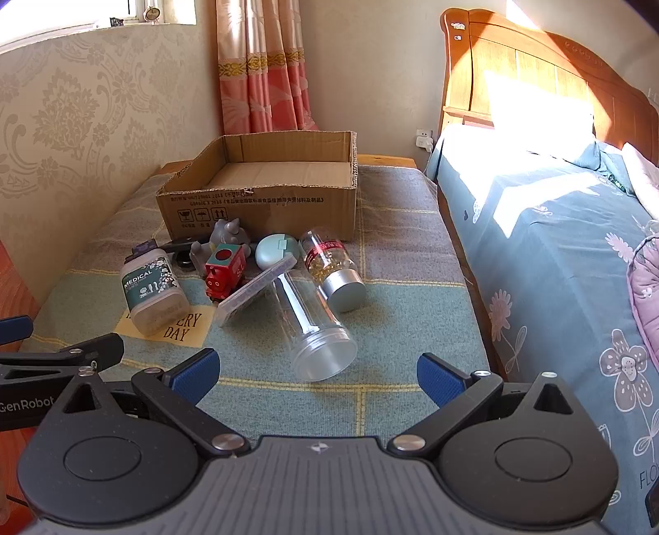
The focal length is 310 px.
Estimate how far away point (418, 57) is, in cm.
114.5
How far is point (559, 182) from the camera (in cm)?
80.7
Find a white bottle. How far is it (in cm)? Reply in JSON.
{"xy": [156, 299], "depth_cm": 26.7}
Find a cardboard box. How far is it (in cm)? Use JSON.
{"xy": [232, 181], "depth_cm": 49.0}
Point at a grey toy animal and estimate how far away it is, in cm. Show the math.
Location: (225, 231)
Edges: (190, 259), (246, 232)
Size in pixels = √((246 - 190)² + (259 - 232)²) = 62 px
True size ≈ 7.0 cm
Distance = focal length · true size / size in pixels = 310 · 7.0 / 62 = 35.0 cm
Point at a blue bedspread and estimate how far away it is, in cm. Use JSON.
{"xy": [547, 233], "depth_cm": 58.4}
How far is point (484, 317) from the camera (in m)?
0.848
